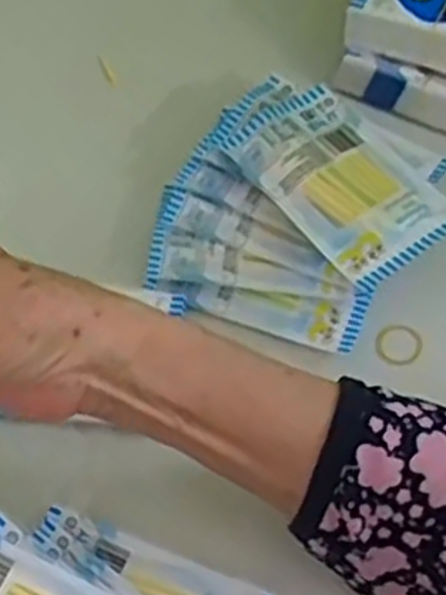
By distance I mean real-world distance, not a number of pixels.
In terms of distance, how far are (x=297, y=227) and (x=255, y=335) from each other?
53 mm

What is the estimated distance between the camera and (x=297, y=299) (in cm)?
44.0

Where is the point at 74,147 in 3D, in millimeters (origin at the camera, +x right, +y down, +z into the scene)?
(-80, -79, 502)

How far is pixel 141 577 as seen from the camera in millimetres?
371

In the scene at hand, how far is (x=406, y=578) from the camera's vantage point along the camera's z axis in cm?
35.0

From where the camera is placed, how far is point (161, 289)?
17.39 inches

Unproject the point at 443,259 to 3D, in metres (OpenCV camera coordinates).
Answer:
(0.105, -0.017, 0.452)

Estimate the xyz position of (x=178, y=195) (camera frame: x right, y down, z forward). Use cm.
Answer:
(-2.2, -4.9, 45.8)

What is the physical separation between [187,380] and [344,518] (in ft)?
0.260

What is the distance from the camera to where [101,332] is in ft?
1.058

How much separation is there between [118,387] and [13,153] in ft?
0.692

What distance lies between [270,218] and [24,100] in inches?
6.32

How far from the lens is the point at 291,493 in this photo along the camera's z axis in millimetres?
346

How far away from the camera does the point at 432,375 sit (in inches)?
17.26

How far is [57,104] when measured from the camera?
50.7cm

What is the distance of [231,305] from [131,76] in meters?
0.156

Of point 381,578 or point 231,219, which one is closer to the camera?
point 381,578

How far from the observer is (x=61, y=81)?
514 millimetres

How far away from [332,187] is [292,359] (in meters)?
0.082

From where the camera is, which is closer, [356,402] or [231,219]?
[356,402]
